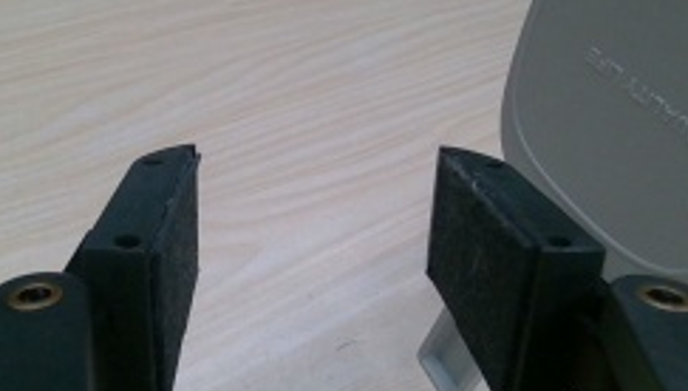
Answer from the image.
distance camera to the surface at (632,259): 0.152 metres
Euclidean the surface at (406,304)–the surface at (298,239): 0.056 metres
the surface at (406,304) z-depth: 0.265 metres
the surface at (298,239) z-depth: 0.279 metres
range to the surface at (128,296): 0.078 metres
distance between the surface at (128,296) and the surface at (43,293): 0.011 metres
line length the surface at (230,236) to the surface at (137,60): 0.144 metres
